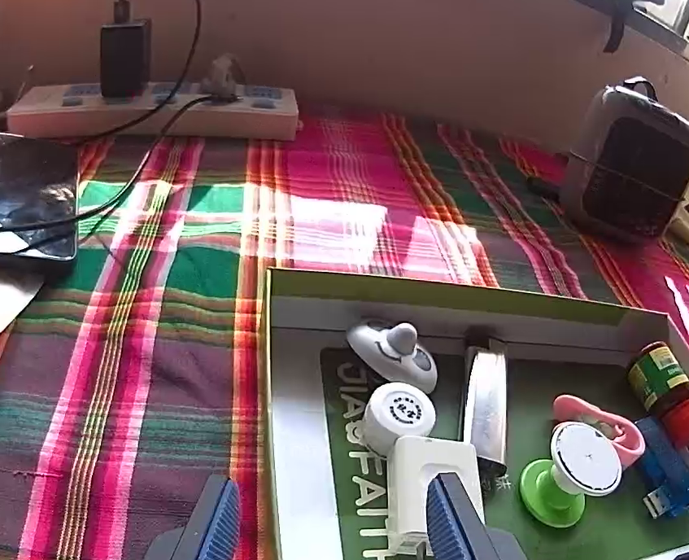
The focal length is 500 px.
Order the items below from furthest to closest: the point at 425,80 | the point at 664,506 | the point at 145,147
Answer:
the point at 425,80
the point at 145,147
the point at 664,506

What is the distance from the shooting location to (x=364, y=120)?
500mm

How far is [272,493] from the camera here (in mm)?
139

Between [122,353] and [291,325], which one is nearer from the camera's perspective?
[122,353]

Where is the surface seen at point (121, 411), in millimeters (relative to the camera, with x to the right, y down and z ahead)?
(-91, 51, 185)

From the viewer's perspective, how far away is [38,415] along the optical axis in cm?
17.3

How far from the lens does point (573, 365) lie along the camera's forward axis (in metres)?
0.262

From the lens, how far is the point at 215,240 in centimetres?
28.0

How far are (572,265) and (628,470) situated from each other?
18.5 cm

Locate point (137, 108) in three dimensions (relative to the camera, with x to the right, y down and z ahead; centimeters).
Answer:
(-16.8, -14.7, 37.5)

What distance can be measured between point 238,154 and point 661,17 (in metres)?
0.555

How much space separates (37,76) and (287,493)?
0.542 m

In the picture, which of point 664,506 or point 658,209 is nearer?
point 664,506

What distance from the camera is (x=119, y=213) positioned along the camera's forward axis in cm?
29.1

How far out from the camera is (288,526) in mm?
160

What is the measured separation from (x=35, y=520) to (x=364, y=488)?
126 mm

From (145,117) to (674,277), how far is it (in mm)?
494

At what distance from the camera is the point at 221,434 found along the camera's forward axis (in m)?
0.186

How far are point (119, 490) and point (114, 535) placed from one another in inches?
0.71

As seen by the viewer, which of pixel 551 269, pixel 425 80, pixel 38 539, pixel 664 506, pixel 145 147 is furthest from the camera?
pixel 425 80

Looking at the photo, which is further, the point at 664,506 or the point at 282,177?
the point at 282,177

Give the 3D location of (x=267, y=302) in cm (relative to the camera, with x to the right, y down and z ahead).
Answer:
(-3.1, 0.9, 19.9)

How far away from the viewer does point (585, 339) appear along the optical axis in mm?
265
